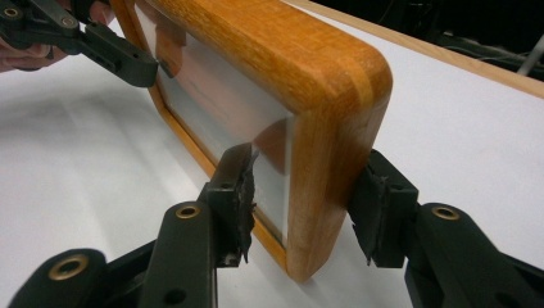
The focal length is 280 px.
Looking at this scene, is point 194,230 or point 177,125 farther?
point 177,125

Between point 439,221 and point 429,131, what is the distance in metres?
0.212

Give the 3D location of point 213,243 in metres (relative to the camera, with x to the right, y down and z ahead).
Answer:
(-0.013, 0.019, 0.061)

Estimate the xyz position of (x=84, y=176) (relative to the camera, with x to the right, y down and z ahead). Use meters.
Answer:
(-0.140, 0.017, 0.207)

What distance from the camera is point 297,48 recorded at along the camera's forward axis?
6.2 centimetres

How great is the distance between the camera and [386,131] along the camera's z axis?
246 millimetres

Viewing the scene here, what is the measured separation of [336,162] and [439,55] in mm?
394

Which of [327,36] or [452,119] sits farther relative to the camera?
[452,119]

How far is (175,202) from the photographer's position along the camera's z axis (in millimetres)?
192

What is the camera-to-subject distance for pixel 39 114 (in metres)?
0.259

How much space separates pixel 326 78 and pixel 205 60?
0.057 m

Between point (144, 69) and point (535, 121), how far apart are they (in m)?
0.334

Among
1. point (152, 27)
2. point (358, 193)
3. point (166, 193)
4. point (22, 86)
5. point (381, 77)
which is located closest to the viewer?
point (381, 77)

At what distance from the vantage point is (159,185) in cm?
20.2

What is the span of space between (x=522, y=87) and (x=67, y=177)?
45.6 centimetres

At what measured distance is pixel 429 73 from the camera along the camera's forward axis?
1.049 feet

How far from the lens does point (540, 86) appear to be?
1.048 feet

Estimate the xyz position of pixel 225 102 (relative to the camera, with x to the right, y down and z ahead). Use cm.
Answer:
(-1.7, -1.9, 10.0)

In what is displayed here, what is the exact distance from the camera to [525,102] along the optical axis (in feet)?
0.921

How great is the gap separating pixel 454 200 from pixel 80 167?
0.907 feet

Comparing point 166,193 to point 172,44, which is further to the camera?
point 166,193

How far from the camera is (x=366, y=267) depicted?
160mm

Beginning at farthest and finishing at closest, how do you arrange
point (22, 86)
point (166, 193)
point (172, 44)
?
point (22, 86) > point (166, 193) > point (172, 44)
